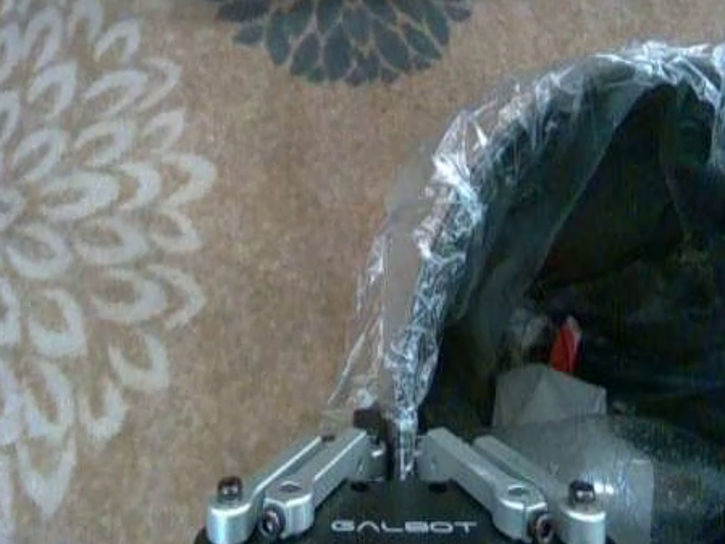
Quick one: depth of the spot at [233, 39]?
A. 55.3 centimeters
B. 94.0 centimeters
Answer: A
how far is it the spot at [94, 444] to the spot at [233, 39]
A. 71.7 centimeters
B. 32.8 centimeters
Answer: B
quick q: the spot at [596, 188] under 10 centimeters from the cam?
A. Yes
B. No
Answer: B
